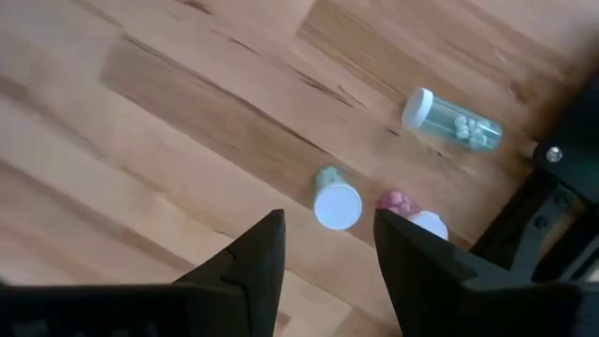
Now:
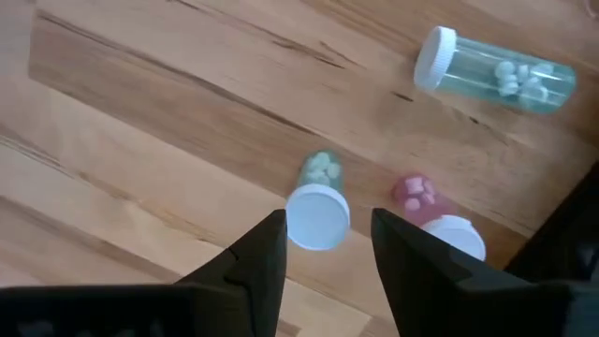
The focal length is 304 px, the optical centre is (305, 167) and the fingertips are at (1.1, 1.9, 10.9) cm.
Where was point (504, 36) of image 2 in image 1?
[461, 100]
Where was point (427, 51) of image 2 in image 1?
[411, 103]
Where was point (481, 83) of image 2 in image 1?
[445, 128]
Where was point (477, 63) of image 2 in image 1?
[444, 115]
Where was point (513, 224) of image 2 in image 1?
[463, 233]
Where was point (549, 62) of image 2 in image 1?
[488, 120]
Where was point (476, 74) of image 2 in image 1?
[443, 122]
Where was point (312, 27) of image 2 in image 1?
[333, 74]
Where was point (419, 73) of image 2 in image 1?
[406, 117]
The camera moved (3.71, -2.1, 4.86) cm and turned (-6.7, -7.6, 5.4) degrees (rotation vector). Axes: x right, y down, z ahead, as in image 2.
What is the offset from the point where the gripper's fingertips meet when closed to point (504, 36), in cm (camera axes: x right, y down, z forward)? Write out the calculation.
Match in image 1: (461, 100)
Lens distortion: small, but there's too little parallax to triangulate reliably
Depth by eye ≈ 14.4 cm
Right of the camera ≈ 9.6 cm
Down from the camera ≈ -6.3 cm
From the fingertips = (right, down, depth) - fingertips = (9.6, -6.3, 14.4) - (1.1, 1.9, 10.9) = (8.5, -8.2, 3.5) cm
If I closed now, would that point be between the fingertips? no
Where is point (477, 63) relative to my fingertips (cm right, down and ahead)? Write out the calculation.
Match in image 1: (444, 115)
Lens distortion: small
With the camera's turn undone = (444, 115) rotated by (6.7, 7.6, -5.4) degrees = (494, 56)
Shift in x = 494 - 477 = 17 px
Pixels from centre = 494 - 305 = 189 px
Depth = (focal length × move right - pixels from centre × move ahead) / shift = (304 × 3.71 - 189 × 4.86) / 17 = (1127.84 - 918.54) / 17 = 209.3 / 17 = 12.3 cm
Right of the camera = (x - centre x) × depth / focal length = (477 - 305) × 12.3 / 304 = 7.0 cm
Down from the camera = (y - centre y) × depth / focal length = (63 - 167) × 12.3 / 304 = -4.2 cm
From the fingertips = (right, down, depth) - fingertips = (7.0, -4.2, 12.3) - (1.1, 1.9, 10.9) = (5.9, -6.1, 1.4) cm
If I closed now, would that point be between the fingertips? no
